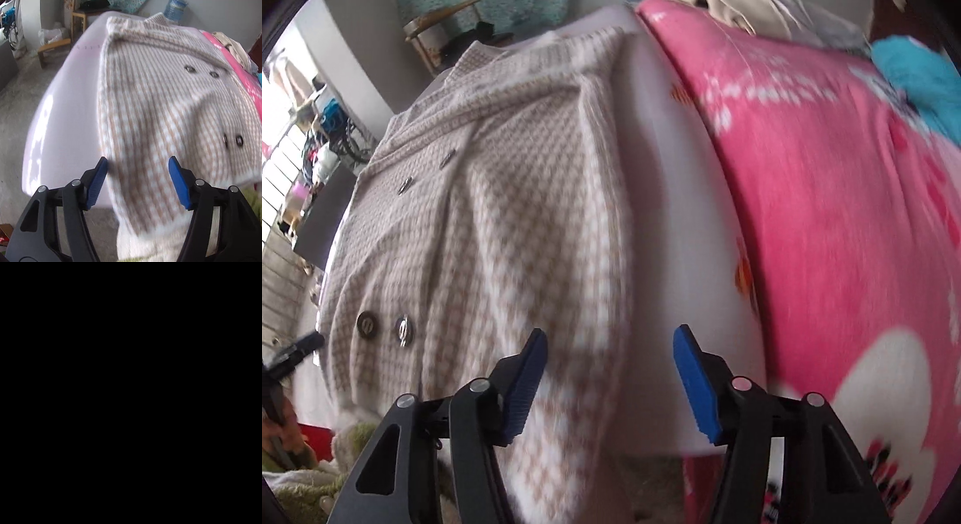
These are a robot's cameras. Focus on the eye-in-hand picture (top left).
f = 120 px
| measured distance point (x=116, y=142) to point (x=219, y=172) (inches) | 5.6 |
| the beige-and-white houndstooth coat located at (x=158, y=105) distance to camera (inches) | 6.4 |
| the pale lilac sheet located at (x=67, y=96) compared to point (x=116, y=142), nearer | point (x=116, y=142) |
| point (x=67, y=157) depth (inches) | 5.0 |
| 3D dist the beige-and-white houndstooth coat located at (x=158, y=105) to the pale lilac sheet located at (x=67, y=96) (inches) | 5.1 |
| point (x=219, y=172) compared to point (x=91, y=200), nearer | point (x=91, y=200) |
| Euclidean point (x=53, y=158)–point (x=161, y=47) (inches) | 12.2 |
